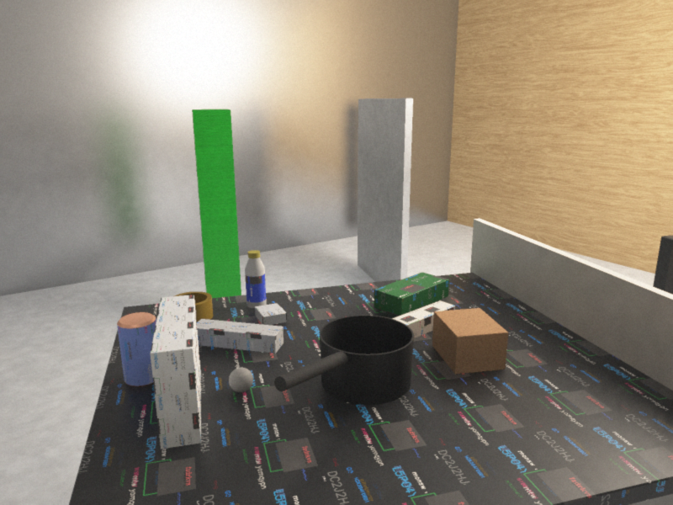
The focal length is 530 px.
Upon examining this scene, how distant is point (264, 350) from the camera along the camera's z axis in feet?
3.599

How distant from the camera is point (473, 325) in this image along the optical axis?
40.72 inches

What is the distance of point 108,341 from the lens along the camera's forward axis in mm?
2570

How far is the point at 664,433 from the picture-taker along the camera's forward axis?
825 millimetres

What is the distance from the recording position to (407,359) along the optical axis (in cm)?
92.2

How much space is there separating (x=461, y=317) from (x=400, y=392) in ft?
0.753

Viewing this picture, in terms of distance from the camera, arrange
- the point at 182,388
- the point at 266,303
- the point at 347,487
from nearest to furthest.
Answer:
the point at 347,487
the point at 182,388
the point at 266,303

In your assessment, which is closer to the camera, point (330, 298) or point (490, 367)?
point (490, 367)

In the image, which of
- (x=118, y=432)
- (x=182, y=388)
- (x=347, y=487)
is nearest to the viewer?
(x=347, y=487)

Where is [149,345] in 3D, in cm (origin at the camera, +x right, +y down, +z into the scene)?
(-33.6, 16.7, 95.5)

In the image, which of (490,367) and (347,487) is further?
(490,367)

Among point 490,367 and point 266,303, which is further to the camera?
point 266,303

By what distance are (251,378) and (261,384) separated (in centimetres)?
3.9

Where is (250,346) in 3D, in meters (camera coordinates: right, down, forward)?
(-0.178, 0.194, 1.102)

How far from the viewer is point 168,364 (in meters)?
0.763

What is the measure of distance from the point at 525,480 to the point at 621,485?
0.412 feet

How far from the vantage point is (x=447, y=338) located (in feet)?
3.403

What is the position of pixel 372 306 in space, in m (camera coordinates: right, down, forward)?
(0.090, 0.136, 1.338)

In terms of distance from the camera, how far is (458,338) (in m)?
0.987

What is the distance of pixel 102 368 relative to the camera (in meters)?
2.311

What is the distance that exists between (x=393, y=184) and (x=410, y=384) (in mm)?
2089

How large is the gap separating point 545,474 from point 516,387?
0.233 m

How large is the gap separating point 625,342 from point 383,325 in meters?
0.477
